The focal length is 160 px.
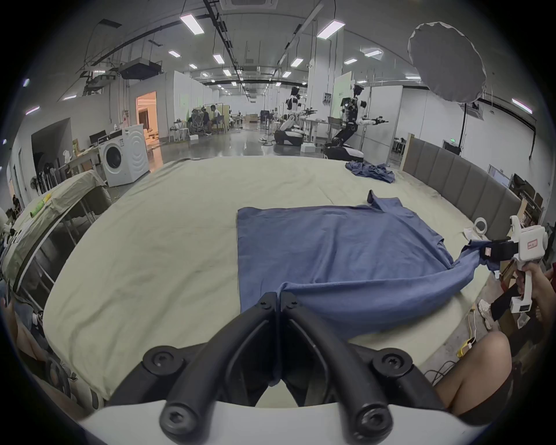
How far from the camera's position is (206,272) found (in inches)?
10.58

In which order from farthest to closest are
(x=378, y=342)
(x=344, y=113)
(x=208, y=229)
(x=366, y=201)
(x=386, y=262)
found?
(x=344, y=113) → (x=366, y=201) → (x=208, y=229) → (x=386, y=262) → (x=378, y=342)

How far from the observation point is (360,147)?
327.8cm

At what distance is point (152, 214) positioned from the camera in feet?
1.33

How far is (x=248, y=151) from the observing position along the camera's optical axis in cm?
326.9

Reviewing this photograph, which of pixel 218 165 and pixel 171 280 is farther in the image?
pixel 218 165

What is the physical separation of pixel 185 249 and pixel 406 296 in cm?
39.6

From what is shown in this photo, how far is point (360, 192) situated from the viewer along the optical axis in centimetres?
62.8

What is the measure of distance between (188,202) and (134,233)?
0.20 m

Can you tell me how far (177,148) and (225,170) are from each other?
177.82 inches

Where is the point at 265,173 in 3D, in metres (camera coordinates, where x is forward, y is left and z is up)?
(0.708, 0.057, 0.222)

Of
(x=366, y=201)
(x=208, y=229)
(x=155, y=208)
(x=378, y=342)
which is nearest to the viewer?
(x=378, y=342)

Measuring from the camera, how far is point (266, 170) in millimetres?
747

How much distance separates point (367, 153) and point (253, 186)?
138.98 inches

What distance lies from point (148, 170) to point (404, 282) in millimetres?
3268

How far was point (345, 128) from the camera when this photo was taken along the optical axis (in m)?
2.37

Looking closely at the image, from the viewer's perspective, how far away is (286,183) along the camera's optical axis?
626 millimetres

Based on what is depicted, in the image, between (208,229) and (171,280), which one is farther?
(208,229)

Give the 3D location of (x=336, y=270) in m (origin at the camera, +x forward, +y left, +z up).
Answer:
(0.285, -0.108, -0.086)

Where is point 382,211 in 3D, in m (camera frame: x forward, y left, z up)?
(0.479, -0.350, 0.041)

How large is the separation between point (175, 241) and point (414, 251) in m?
0.58

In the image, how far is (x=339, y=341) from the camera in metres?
0.06

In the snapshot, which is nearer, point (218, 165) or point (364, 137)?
point (218, 165)
